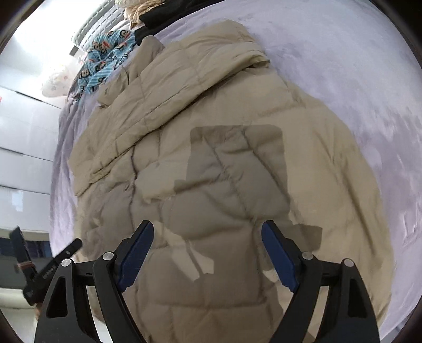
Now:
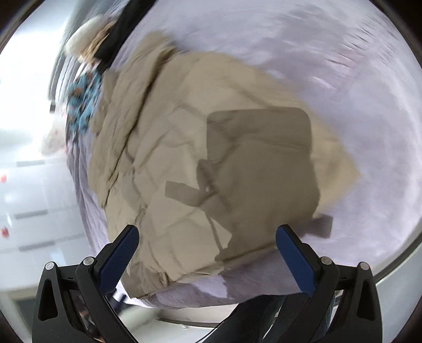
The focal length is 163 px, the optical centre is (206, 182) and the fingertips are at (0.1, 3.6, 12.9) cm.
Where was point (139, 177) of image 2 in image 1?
[141, 210]
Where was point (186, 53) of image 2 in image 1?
[283, 79]
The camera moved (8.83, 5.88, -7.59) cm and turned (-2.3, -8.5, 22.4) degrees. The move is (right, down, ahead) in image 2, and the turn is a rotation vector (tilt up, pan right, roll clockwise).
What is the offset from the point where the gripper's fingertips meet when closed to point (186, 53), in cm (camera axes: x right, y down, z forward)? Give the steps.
Match in image 1: (283, 79)
Lens distortion: too large to triangulate
Depth ≈ 19.3 cm
Right of the camera ≈ -3.2 cm
Down from the camera ≈ -20.0 cm
From the fingertips = (right, down, depth) − fingertips = (-3.2, -20.0, 19.3) − (0.1, 3.6, 12.9) = (-3.3, -23.6, 6.4) cm
Between the fingers? no
